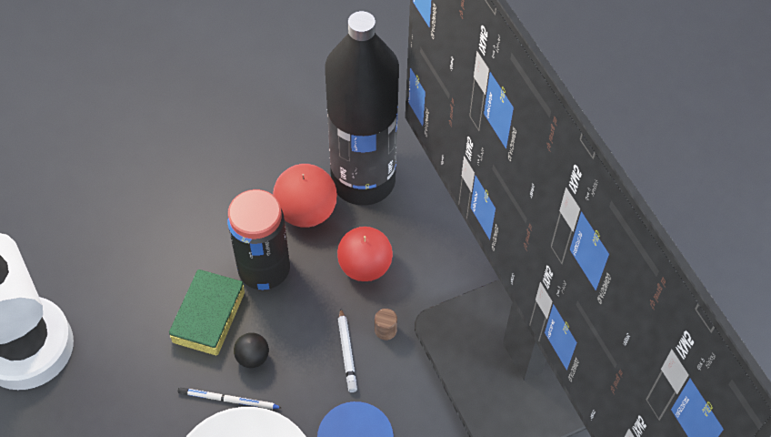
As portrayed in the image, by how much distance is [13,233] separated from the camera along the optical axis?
4.696ft

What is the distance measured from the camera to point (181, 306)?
1346 millimetres

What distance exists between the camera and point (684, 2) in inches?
65.52

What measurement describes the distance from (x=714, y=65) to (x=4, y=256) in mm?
1021

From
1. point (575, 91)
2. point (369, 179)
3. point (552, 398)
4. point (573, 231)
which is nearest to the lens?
point (573, 231)

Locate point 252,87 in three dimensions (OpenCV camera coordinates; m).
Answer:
(-0.191, -0.187, 1.566)

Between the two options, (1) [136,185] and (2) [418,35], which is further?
(1) [136,185]

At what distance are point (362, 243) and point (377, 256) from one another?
25 millimetres

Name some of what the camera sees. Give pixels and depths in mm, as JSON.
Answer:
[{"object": "pencil", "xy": [347, 352], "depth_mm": 1334}, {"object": "bottle", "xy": [362, 113], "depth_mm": 1291}]

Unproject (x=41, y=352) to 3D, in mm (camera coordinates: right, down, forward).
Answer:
(-411, 160, 1302)

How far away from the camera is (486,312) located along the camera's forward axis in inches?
53.77

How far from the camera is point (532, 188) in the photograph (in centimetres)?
104.3

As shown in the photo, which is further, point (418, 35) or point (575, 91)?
point (575, 91)

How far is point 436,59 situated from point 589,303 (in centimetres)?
32.3

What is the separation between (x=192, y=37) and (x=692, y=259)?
782 mm

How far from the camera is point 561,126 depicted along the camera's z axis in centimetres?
92.9

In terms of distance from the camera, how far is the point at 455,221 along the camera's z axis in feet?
4.753

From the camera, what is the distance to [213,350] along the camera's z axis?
1327mm
